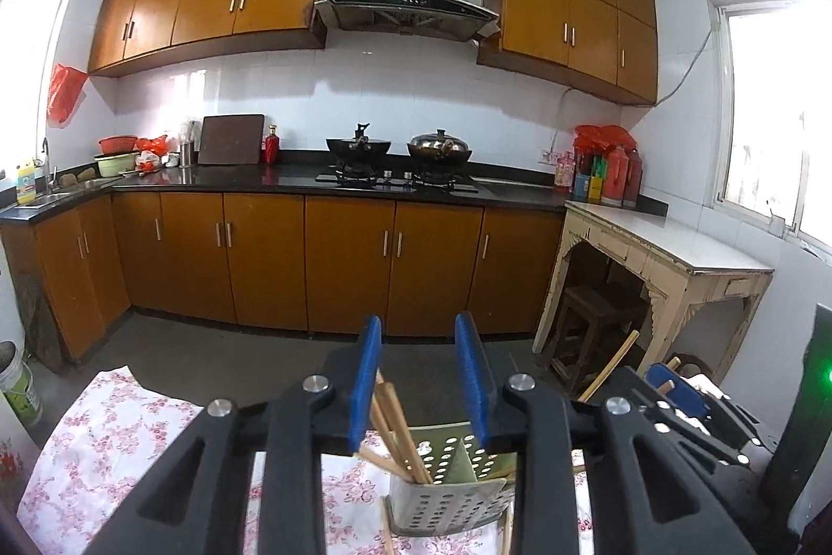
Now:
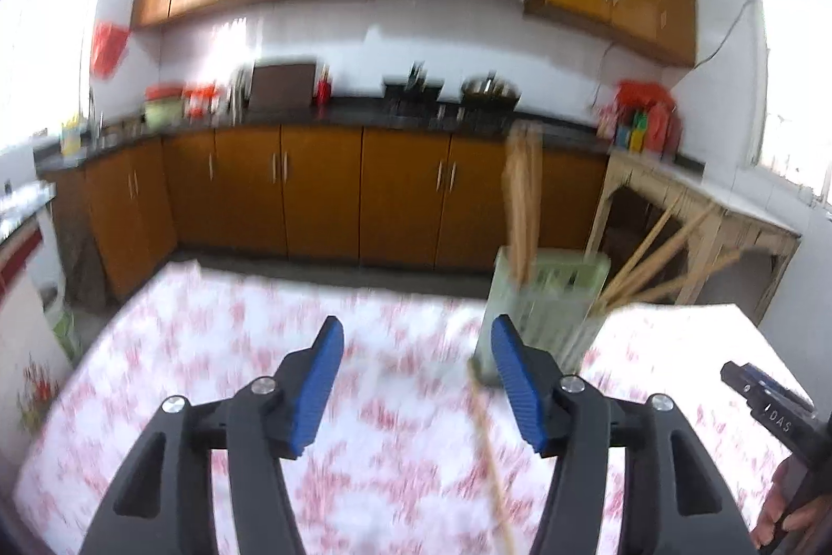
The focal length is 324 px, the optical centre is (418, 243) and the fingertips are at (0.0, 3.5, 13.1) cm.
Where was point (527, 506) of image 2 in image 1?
out of view
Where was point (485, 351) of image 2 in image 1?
[396, 499]
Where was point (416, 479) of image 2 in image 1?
out of view
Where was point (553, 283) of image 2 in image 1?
[459, 462]
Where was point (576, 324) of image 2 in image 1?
[486, 499]
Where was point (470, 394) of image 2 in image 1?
[383, 540]
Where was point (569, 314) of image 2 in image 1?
[476, 493]
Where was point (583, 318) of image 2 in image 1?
[494, 495]
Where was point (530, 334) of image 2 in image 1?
[429, 519]
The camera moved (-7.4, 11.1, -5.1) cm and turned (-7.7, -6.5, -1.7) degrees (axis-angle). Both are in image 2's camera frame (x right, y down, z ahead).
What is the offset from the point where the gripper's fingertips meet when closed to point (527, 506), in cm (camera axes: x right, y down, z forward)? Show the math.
In image 1: out of view, so can't triangulate
Depth ~ 20.1 cm
Right of the camera ~ 9.5 cm
Down from the camera ~ 23.0 cm
From the fingertips = (right, down, depth) - fingertips = (9.5, 23.0, 20.1) - (0.0, 3.5, 13.1) = (9.5, 19.5, 7.0) cm
Between the fingers? no
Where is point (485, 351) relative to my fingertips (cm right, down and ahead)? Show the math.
In image 1: (396, 499)
Lens distortion: too large to triangulate
Depth ~ 32.5 cm
Right of the camera ~ 7.1 cm
Down from the camera ~ 11.4 cm
From the fingertips = (right, down, depth) - fingertips = (7.1, 11.4, 32.5) - (0.0, 3.5, 13.1) = (7.1, 7.9, 19.4) cm
Between the fingers? no
